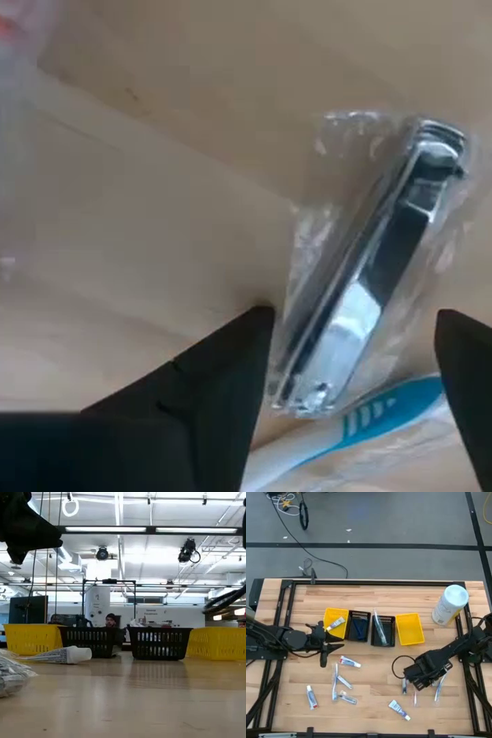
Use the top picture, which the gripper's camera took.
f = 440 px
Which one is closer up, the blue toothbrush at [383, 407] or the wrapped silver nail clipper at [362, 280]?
wrapped silver nail clipper
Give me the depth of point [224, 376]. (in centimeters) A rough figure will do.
7
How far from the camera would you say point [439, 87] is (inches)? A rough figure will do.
3
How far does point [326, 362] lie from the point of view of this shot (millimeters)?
91
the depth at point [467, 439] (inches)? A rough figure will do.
3
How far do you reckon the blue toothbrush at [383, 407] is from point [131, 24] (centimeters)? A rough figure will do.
10
